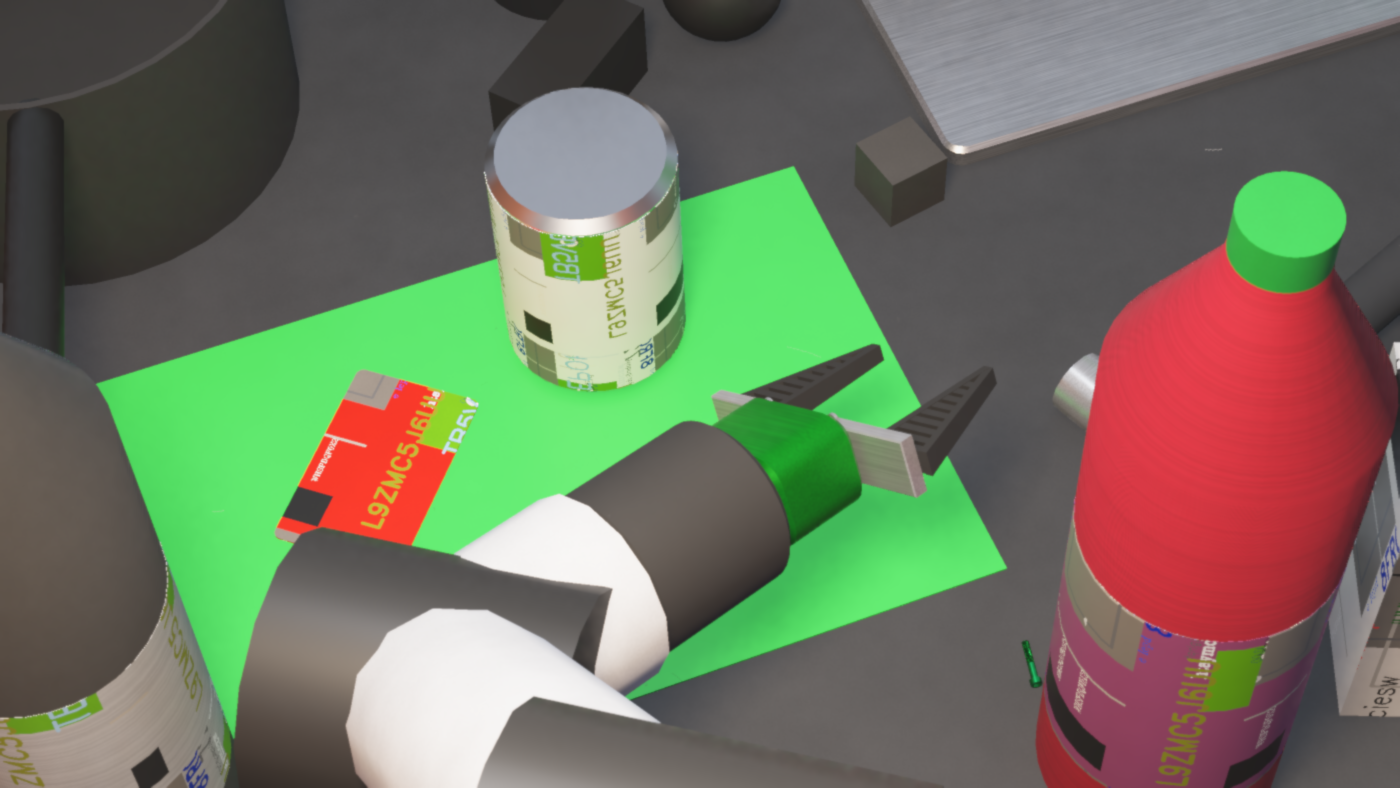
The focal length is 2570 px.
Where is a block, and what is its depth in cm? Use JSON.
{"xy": [900, 171], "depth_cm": 107.8}
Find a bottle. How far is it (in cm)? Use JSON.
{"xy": [1215, 506], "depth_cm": 74.0}
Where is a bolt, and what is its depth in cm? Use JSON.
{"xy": [1031, 665], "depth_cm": 96.8}
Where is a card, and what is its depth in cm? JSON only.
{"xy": [379, 460], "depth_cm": 103.2}
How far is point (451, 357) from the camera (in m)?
1.061
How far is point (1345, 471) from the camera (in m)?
0.737
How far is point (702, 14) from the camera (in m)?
1.126
